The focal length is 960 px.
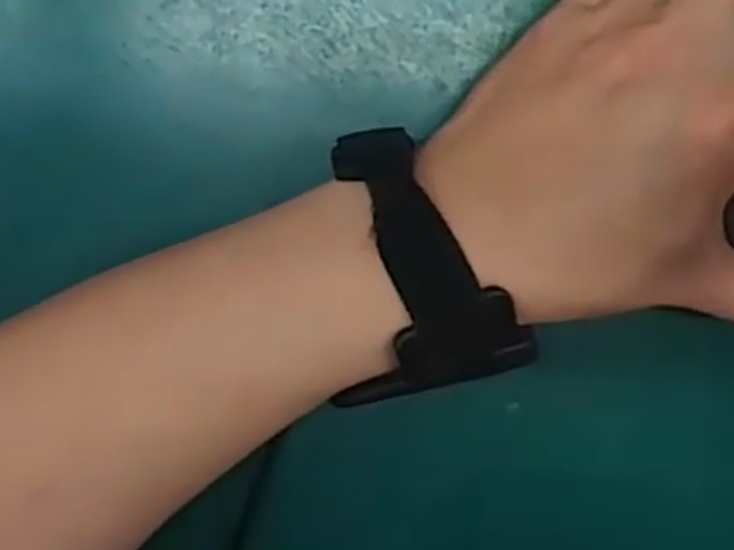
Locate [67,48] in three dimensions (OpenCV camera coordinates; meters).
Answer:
(-0.108, -0.082, 0.330)

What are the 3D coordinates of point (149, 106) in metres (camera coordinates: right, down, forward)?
(-0.079, -0.062, 0.337)

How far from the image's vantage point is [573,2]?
0.289 metres

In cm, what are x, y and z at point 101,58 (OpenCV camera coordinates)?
(-9.6, -7.8, 33.1)

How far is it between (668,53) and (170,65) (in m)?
0.170

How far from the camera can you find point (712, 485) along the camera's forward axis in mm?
343

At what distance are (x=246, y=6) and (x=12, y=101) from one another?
92 mm

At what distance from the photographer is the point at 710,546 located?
1.123 feet

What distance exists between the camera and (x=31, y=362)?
285 millimetres

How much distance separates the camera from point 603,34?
0.880 feet

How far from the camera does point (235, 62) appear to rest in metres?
0.330

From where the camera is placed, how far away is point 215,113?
33.7 cm

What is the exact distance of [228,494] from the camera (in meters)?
0.333

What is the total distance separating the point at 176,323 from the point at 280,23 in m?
0.118

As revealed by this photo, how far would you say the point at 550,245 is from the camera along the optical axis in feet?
0.852
